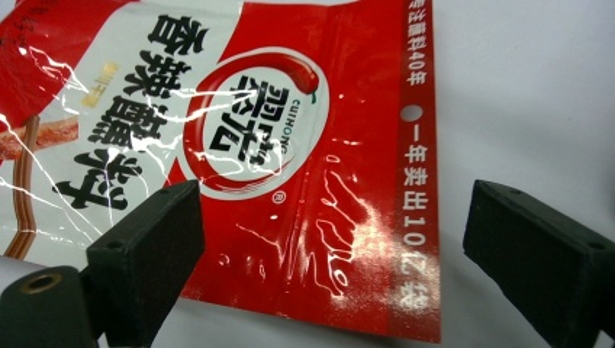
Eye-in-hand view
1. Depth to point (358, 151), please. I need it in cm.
11.8 centimetres
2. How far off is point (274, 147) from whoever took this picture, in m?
0.126 metres
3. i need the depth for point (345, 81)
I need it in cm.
13.8 centimetres
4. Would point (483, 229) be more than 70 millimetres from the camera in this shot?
Yes
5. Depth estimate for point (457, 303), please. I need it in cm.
10.2 centimetres
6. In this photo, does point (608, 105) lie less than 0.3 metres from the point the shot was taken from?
Yes
